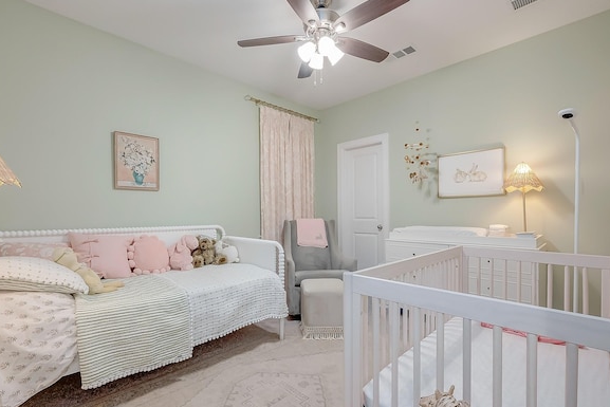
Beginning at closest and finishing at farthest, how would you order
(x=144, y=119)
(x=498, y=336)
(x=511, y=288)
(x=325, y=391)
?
(x=498, y=336)
(x=325, y=391)
(x=511, y=288)
(x=144, y=119)

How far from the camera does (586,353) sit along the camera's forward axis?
109 cm

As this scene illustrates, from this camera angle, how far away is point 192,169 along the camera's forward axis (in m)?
2.87

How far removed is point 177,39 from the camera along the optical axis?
2427mm

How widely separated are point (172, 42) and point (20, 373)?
243cm

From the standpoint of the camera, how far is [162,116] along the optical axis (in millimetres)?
2656

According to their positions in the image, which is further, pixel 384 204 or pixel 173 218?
pixel 384 204

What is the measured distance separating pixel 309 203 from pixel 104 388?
276cm

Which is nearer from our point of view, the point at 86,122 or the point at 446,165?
the point at 86,122

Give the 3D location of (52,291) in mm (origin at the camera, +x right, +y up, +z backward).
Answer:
(-1262, -438, -1474)

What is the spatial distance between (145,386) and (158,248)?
0.98m

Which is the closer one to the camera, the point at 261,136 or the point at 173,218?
the point at 173,218

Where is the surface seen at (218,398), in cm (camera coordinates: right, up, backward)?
(-48, -109, -164)

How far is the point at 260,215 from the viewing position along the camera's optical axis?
338 centimetres

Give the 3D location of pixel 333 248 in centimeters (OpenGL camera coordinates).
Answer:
(33, -52, -331)

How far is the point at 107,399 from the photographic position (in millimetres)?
1636

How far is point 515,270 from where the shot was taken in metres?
2.05

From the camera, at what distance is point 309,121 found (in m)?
3.99

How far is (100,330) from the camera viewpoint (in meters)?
1.45

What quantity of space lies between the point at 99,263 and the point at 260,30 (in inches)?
82.5

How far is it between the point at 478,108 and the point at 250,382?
2.97 m

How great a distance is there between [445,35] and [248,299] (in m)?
2.61

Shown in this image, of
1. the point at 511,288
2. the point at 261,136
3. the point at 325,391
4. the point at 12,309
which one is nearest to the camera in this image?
the point at 12,309
